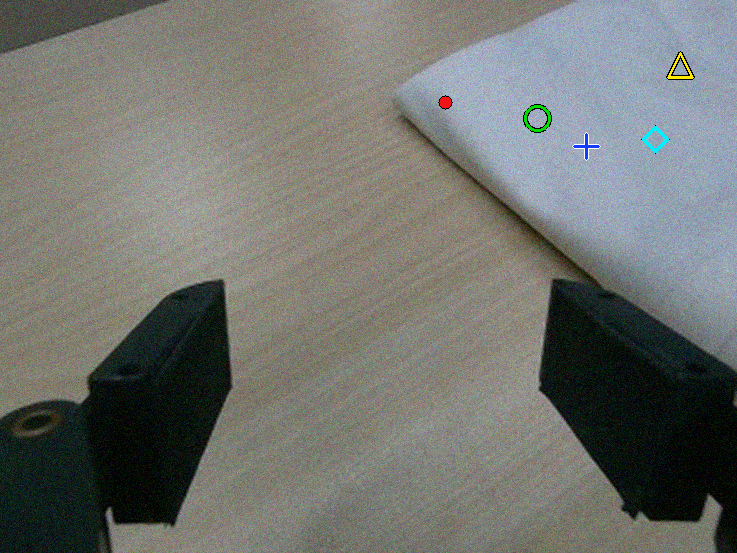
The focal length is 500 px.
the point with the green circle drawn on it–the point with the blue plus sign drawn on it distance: 0.026 m
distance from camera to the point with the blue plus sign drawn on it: 0.202 m
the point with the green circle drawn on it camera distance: 0.217 m
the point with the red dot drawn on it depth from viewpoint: 0.232 m
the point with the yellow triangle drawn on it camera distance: 0.224 m
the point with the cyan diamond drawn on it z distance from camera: 0.199 m
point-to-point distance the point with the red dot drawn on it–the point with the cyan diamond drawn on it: 0.088 m
